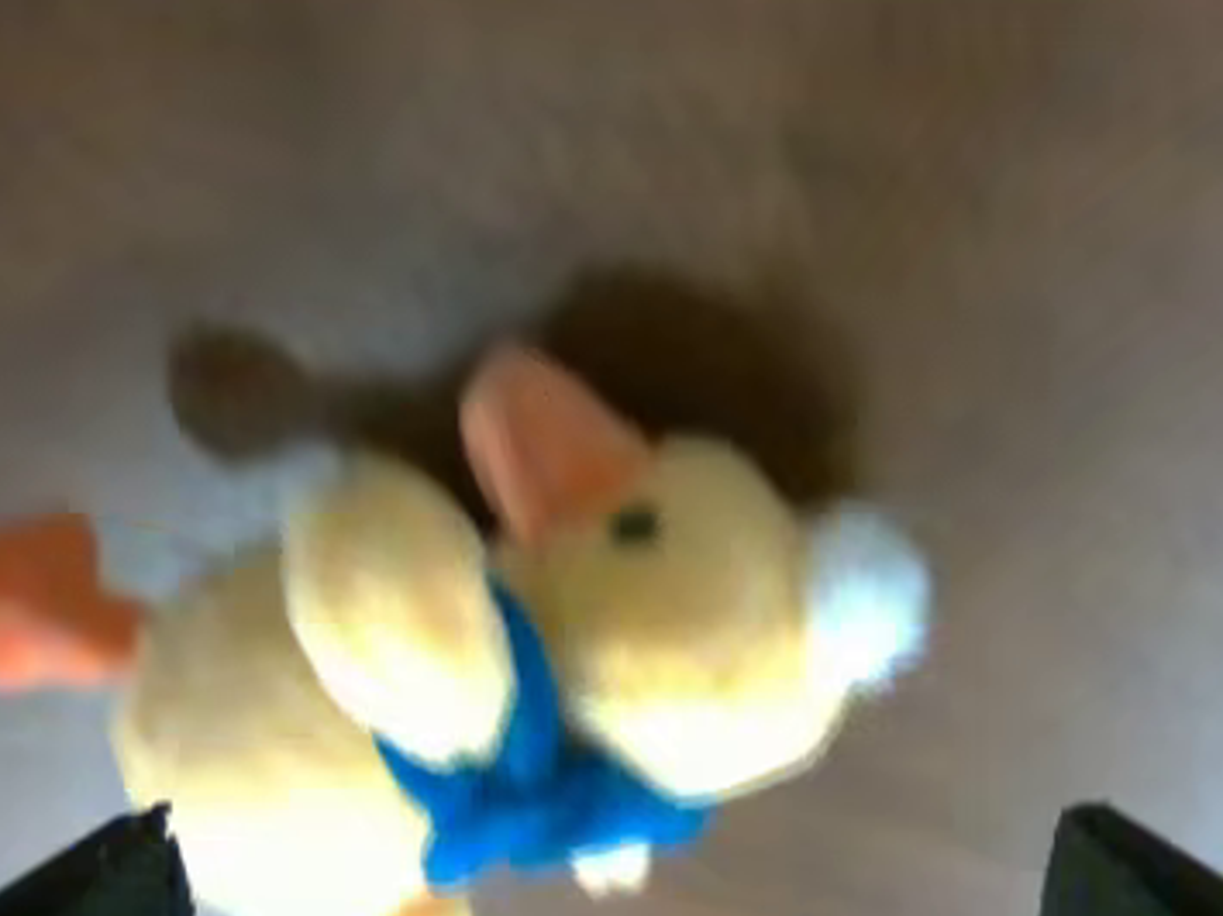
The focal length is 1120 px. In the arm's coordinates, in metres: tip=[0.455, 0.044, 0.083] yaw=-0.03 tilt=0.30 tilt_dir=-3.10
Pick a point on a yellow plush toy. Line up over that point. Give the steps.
Yellow plush toy: pixel (432, 707)
Going straight down, the gripper lands at: (759, 523)
Error right in the picture ≈ -0.032 m
Error up in the picture ≈ -0.011 m
Picture right, in the arm's axes = (cos(yaw), sin(yaw)) = (cos(-0.03), sin(-0.03)) = (1.000, -0.030)
Picture up, in the arm's axes = (-sin(yaw), cos(yaw)) = (0.030, 1.000)
Move = error right × picture right + error up × picture up = -0.032 × (1.000, -0.030) + (-0.011) × (0.030, 1.000) = (-0.032, -0.010) m
Target = tip + move = (0.455, 0.044) + (-0.032, -0.010) = (0.423, 0.034) m
Length of the move = √((-0.032)² + (-0.010)²) = 0.034 m
Lined up before the move (within 0.02 m)? 0.034 ≥ 0.02, so no
